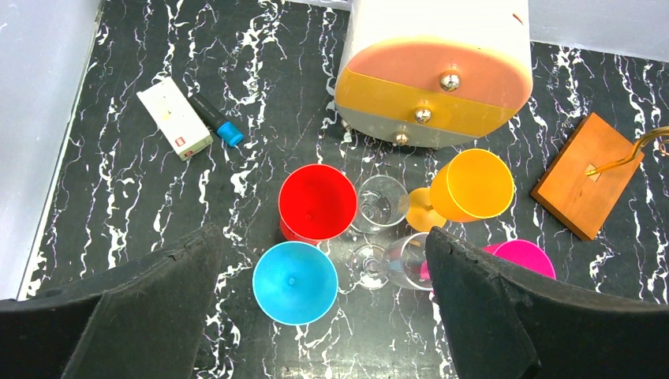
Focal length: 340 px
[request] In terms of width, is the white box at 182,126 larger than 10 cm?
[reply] No
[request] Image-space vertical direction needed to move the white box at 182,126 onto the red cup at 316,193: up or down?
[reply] down
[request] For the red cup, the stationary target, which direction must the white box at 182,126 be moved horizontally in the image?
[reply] right
